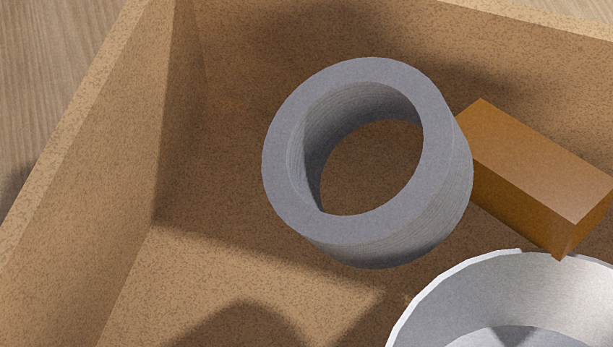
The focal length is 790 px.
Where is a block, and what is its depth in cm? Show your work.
Location: (532, 181)
Edges: (470, 149), (595, 225)
Size in the image = √((595 − 470)² + (225 − 149)²) = 146 px
Physical size ≈ 8.0 cm
Depth = focal length × physical size ÷ size in the image = 790 × 8.0 ÷ 146 = 43.3 cm
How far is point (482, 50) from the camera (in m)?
0.484
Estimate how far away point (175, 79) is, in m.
0.538
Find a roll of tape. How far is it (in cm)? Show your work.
Location: (334, 118)
Edges: (315, 74), (416, 258)
Size in the image = √((416 − 315)² + (258 − 74)²) = 210 px
Physical size ≈ 11.5 cm
Depth = focal length × physical size ÷ size in the image = 790 × 11.5 ÷ 210 = 43.3 cm
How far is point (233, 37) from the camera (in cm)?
55.1
